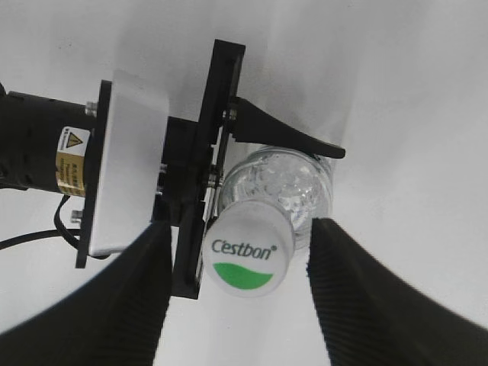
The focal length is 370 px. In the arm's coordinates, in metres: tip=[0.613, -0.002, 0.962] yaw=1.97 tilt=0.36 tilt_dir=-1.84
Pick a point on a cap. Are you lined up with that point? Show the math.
Cap: at (248, 257)
Where the gripper would land: (248, 238)
Offset right in the image ≈ 0.000 m
Offset up in the image ≈ -0.007 m
Image right, in the arm's axes = (cos(yaw), sin(yaw)) = (cos(1.97), sin(1.97)) = (-0.389, 0.921)
Image up, in the arm's axes = (-sin(yaw), cos(yaw)) = (-0.921, -0.389)
Move = offset right × image right + offset up × image up = 0.000 × (-0.389, 0.921) + (-0.007) × (-0.921, -0.389) = (0.006, 0.003) m
Goal = tip + move = (0.613, -0.002) + (0.006, 0.003) = (0.619, 0.001) m
Distance to move = √(0.006² + 0.003²) = 0.007 m
Lined up (within 0.02 m)? 0.007 < 0.02, so yes
